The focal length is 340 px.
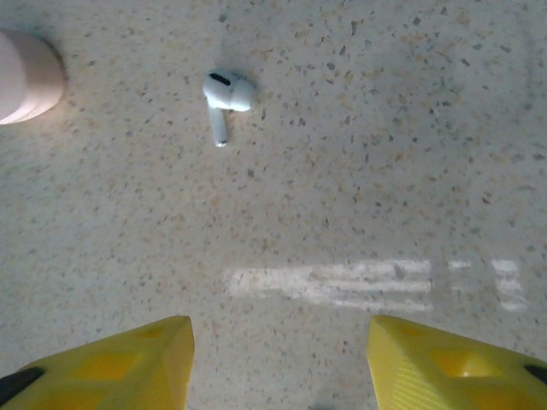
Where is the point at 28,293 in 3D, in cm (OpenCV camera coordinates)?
(-19.4, 6.7, 26.1)

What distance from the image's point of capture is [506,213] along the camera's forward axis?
0.418ft

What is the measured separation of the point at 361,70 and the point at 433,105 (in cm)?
3.0

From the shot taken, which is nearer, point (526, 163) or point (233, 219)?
point (526, 163)

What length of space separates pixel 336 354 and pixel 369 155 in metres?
0.107

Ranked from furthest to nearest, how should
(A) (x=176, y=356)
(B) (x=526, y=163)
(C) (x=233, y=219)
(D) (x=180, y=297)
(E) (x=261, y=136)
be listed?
1. (D) (x=180, y=297)
2. (C) (x=233, y=219)
3. (E) (x=261, y=136)
4. (B) (x=526, y=163)
5. (A) (x=176, y=356)

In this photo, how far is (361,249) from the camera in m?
0.153

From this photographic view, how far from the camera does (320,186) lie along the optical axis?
150 mm

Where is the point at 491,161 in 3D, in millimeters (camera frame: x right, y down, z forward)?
(80, -18, 123)

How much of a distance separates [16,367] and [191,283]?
245mm

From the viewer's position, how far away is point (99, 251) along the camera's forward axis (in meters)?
0.215

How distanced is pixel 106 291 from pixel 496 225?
0.752 ft

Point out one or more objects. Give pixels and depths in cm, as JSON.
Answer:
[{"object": "white stemmed plastic earbud", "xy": [223, 98], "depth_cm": 13.9}]

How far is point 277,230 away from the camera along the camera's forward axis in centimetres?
16.5

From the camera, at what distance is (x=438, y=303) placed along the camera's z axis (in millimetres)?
149

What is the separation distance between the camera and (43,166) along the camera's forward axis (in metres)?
0.208

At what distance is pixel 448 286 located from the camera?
14.4cm

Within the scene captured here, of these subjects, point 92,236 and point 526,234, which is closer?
point 526,234
